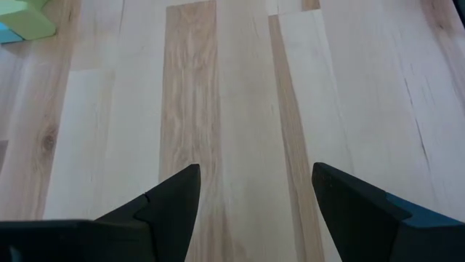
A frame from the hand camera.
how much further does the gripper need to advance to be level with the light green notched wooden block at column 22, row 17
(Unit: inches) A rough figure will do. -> 5
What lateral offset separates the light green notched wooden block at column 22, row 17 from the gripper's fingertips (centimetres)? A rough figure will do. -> 19 to the left
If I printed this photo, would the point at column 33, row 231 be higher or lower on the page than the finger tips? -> lower
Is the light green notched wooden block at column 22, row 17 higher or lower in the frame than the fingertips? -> higher
